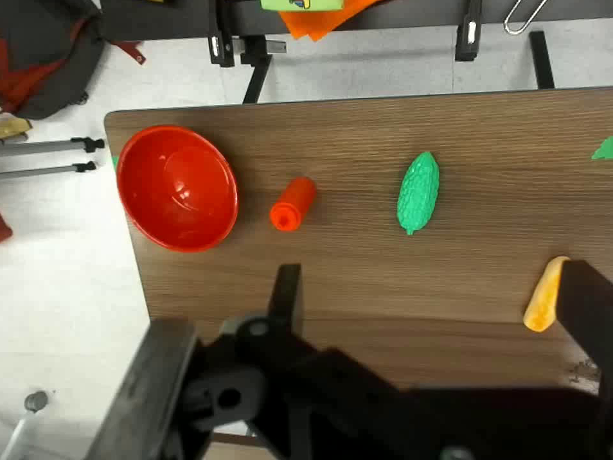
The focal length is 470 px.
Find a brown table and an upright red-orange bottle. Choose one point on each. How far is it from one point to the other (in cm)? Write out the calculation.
Brown table: pixel (501, 126), depth ~ 52.4 cm
Upright red-orange bottle: pixel (292, 203), depth ~ 51.9 cm
Offset in the image plane ~ 24.7 cm
Depth offset = 52.4 - 51.9 = 0.5 cm
Total distance = sqrt(offset in the image plane**2 + depth offset**2) = sqrt(24.7**2 + 0.5**2) = 24.7 cm
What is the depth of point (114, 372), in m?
1.78
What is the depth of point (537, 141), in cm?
52.3
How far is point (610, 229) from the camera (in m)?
0.54
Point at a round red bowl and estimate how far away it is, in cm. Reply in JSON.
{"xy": [177, 188], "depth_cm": 61.2}
